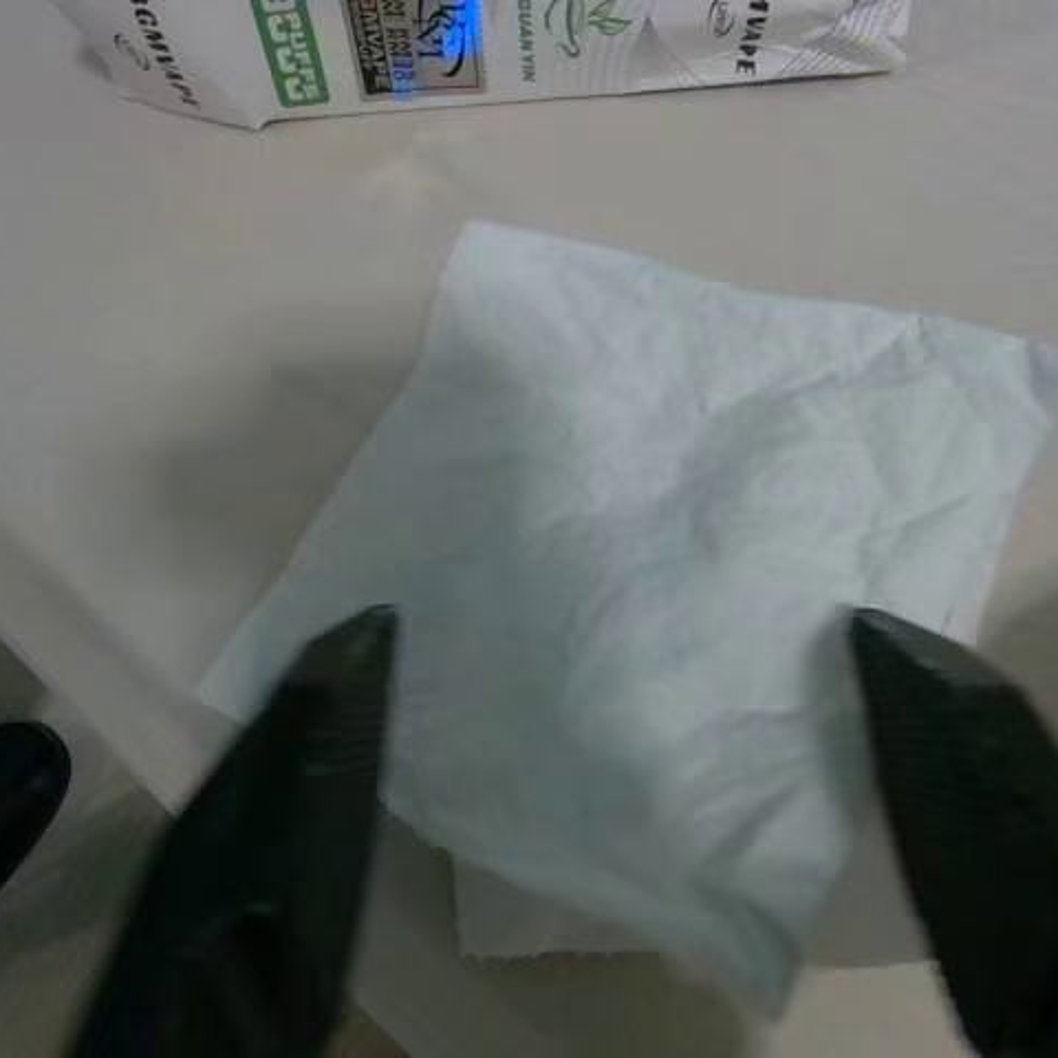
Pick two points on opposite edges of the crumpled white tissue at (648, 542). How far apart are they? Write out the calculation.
Real size ≈ 10.4 cm
Edge pixels: (459, 909), (776, 296)
Size in the image = √((776 - 459)² + (909 - 296)²) = 690 px
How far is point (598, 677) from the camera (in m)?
0.12
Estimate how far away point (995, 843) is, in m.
0.07
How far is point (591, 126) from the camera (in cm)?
17.8
